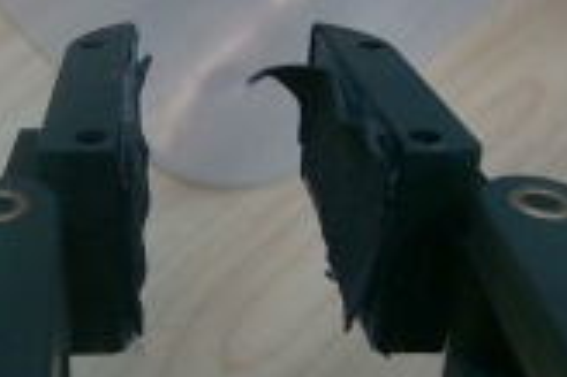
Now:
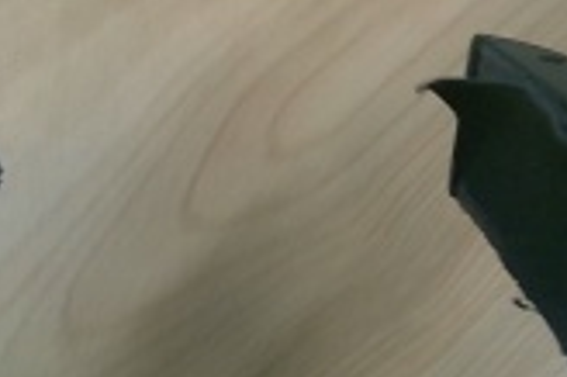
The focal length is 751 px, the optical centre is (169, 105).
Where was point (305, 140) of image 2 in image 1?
[257, 352]
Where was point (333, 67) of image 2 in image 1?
[283, 278]
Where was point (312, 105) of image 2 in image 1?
[264, 317]
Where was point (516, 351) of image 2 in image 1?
out of view
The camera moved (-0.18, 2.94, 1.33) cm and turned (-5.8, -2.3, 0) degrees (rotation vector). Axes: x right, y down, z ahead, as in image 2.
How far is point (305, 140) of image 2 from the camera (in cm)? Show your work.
In image 1: (257, 352)
Lens distortion: small
Without the rotation = (257, 352) rotated by (5.8, 2.3, 0) degrees = (285, 271)
Disparity in y = 271 − 140 = 131 px
Pixels from centre = 271 − 105 = 166 px
Depth = (focal length × move down − pixels from centre × move ahead) / disparity = (751 × 2.94 − 166 × 1.33) / 131 = (2207.94 − 220.78) / 131 = 1987.16 / 131 = 15.2 cm
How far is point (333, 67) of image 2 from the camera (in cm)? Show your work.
In image 1: (283, 278)
Lens distortion: small
Without the rotation = (283, 278) rotated by (5.8, 2.3, 0) degrees = (312, 200)
Disparity in y = 200 − 67 = 133 px
Pixels from centre = 200 − 105 = 95 px
Depth = (focal length × move down − pixels from centre × move ahead) / disparity = (751 × 2.94 − 95 × 1.33) / 133 = (2207.94 − 126.35) / 133 = 2081.59 / 133 = 15.7 cm
